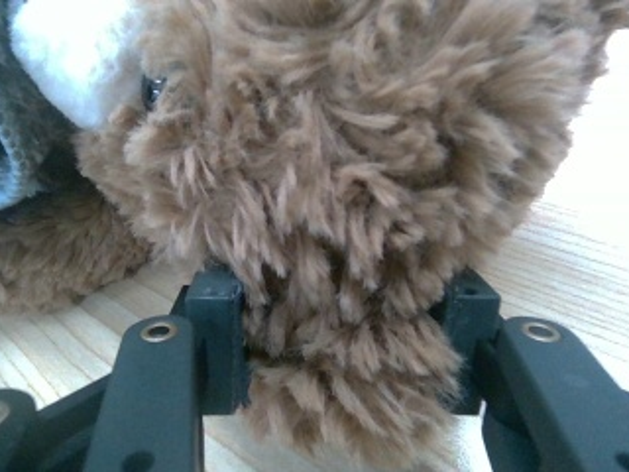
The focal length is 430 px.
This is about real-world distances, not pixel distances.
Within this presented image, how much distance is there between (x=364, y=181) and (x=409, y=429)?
4.2 centimetres

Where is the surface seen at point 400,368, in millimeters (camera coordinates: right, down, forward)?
(14, 22, 71)

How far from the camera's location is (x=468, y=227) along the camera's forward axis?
0.067 m

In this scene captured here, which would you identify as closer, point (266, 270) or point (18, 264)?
point (266, 270)

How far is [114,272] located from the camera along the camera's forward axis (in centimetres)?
15.4

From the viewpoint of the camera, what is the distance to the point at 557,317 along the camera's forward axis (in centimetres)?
11.6

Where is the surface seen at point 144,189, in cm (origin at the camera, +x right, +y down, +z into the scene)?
(-2.9, -0.8, 7.2)

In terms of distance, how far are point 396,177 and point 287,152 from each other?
0.64 inches

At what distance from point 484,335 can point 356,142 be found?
3.9 centimetres

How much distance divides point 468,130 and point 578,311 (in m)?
0.080

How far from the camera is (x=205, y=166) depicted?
0.066 m

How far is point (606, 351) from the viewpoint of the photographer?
10.8 centimetres

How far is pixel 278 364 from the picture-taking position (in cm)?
7.7

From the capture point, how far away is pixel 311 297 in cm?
6.9

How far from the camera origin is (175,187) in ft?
0.226

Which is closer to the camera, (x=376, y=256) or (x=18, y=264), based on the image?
(x=376, y=256)
